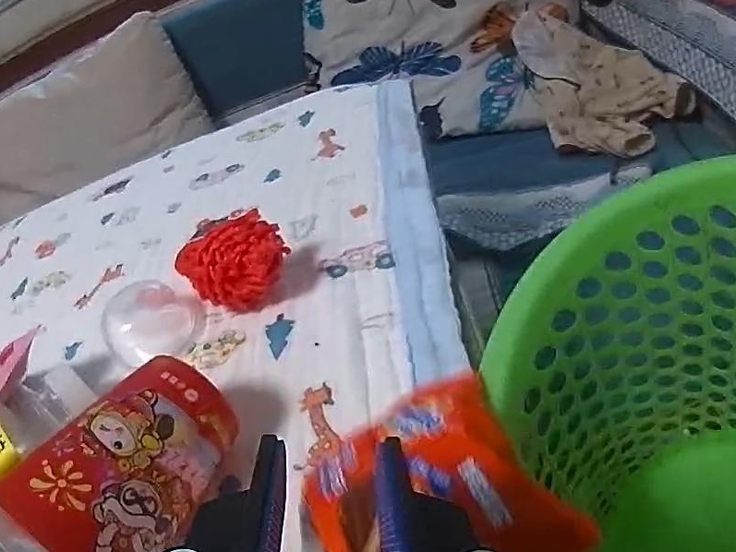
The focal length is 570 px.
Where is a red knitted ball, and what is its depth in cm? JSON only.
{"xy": [233, 265], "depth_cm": 31.1}
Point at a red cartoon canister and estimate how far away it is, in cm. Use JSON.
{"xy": [114, 478], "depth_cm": 19.8}
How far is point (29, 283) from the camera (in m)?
0.483
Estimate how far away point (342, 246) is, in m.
0.358
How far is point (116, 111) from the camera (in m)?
1.104
